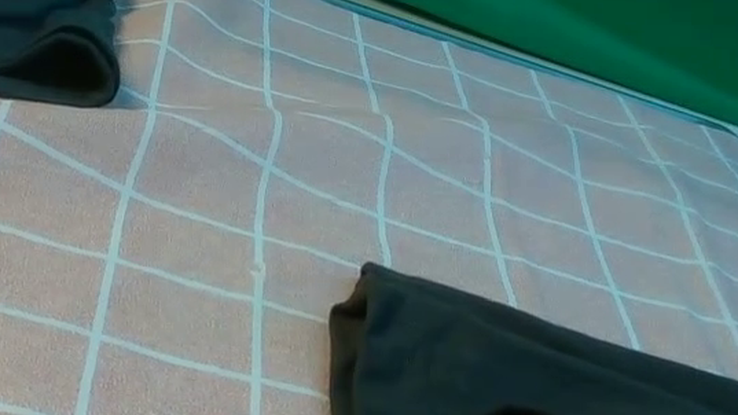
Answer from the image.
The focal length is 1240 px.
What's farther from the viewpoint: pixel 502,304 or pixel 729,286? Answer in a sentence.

Pixel 729,286, it's more distant.

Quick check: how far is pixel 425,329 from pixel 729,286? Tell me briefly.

Approximately 17.7 cm.

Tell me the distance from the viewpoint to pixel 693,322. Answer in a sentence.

It's roughly 49.9 cm from the lens.

